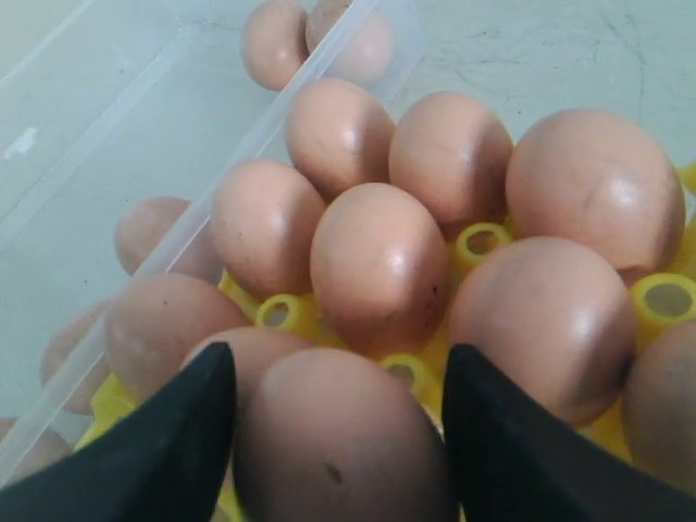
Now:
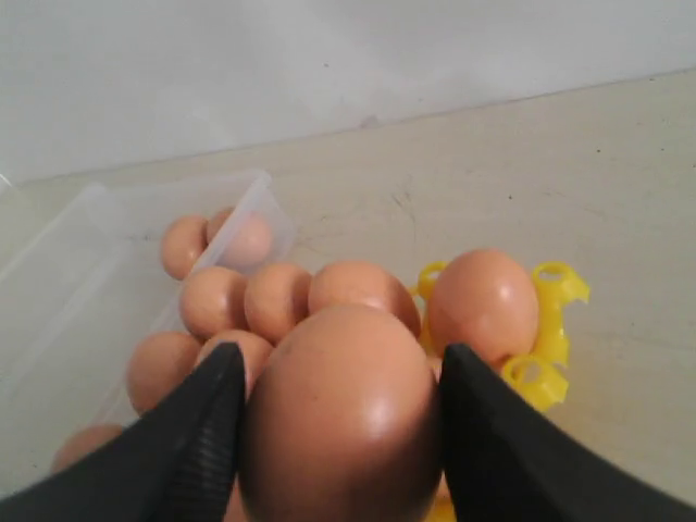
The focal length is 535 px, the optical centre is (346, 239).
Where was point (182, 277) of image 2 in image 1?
[267, 87]
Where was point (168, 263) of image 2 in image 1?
[252, 64]
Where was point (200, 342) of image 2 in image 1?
[308, 190]
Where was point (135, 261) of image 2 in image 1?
[202, 54]
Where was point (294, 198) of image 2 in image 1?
[423, 0]
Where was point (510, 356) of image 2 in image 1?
out of view
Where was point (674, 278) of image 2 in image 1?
out of view
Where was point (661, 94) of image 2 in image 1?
out of view
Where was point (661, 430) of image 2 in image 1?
out of view
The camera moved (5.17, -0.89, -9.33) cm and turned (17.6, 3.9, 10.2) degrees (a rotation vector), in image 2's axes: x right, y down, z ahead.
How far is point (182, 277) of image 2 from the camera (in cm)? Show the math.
Same point in image 1: (267, 87)
Lens distortion: small
With the camera's turn undone = (267, 87) rotated by (-17.6, -3.9, -10.2) degrees = (222, 273)
Shift in x = 222 − 182 = 40 px
Pixels from centre = 222 − 346 = -124 px
Depth = (focal length × move right − pixels from centre × move ahead) / shift = (535 × 5.17 − (-124) × (-9.33)) / 40 = (2765.95 − 1156.92) / 40 = 1609.03 / 40 = 40.2 cm
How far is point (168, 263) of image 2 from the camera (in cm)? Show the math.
Same point in image 1: (252, 64)
Lens distortion: small
With the camera's turn undone = (252, 64) rotated by (-17.6, -3.9, -10.2) degrees = (205, 254)
Shift in x = 205 − 168 = 37 px
Pixels from centre = 205 − 346 = -141 px
Depth = (focal length × move right − pixels from centre × move ahead) / shift = (535 × 5.17 − (-141) × (-9.33)) / 37 = (2765.95 − 1315.53) / 37 = 1450.42 / 37 = 39.2 cm
